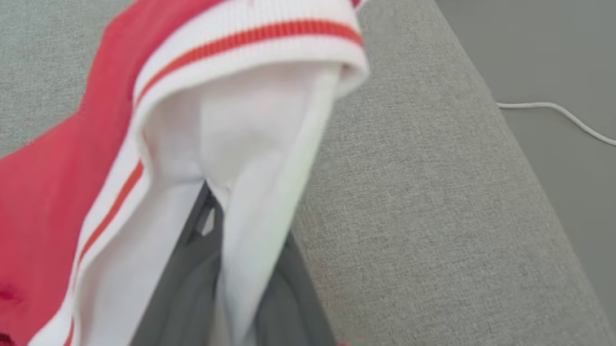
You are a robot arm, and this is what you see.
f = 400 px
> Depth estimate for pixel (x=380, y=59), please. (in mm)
285 mm
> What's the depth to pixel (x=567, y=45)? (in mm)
779 mm
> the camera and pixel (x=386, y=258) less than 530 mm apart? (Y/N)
Y
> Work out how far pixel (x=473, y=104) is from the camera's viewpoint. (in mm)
289 mm
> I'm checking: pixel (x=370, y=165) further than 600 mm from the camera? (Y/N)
N
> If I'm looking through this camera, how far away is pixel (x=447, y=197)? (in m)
0.253 m
